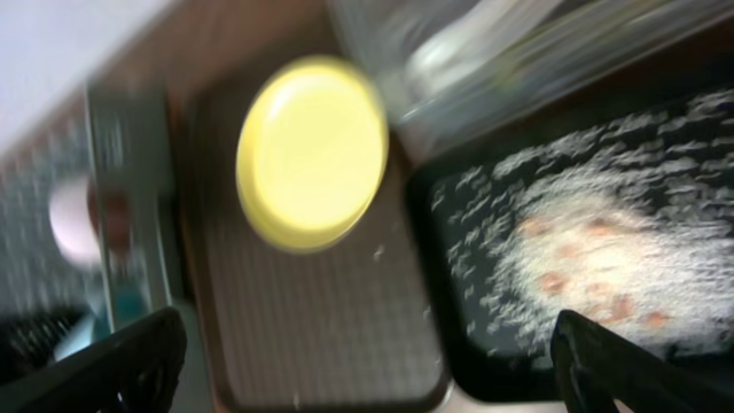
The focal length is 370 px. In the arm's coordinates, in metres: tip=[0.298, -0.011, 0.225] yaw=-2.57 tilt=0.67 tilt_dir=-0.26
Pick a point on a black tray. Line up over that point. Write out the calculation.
Black tray: at (498, 379)
Where the gripper would land: (502, 261)
Offset right in the image ≈ -0.004 m
Offset up in the image ≈ -0.093 m
Image right, in the arm's axes = (cos(yaw), sin(yaw)) = (cos(-2.57), sin(-2.57)) = (-0.841, -0.541)
Image up, in the arm's axes = (-sin(yaw), cos(yaw)) = (0.541, -0.841)
Move = offset right × image right + offset up × image up = -0.004 × (-0.841, -0.541) + (-0.093) × (0.541, -0.841) = (-0.047, 0.080) m
Target = tip + move = (0.298, -0.011) + (-0.047, 0.080) = (0.251, 0.069) m
Distance to move = √((-0.047)² + 0.080²) = 0.093 m
Lined up already (within 0.02 m)? 0.093 ≥ 0.02, so no
